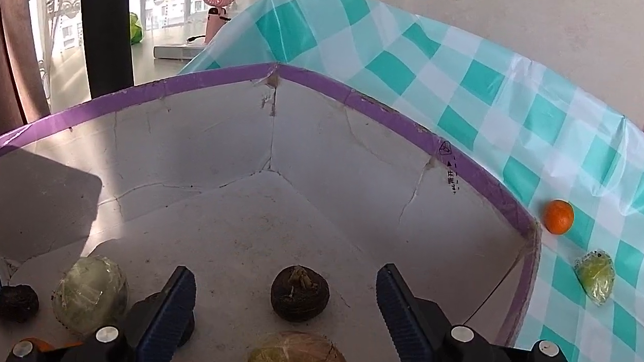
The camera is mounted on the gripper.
The real-world width of the dark fruit is close to 4 centimeters.
The green-checked cloth has a depth from the camera of 38 centimeters.
The camera sees the dark fruit at a depth of 20 centimeters.
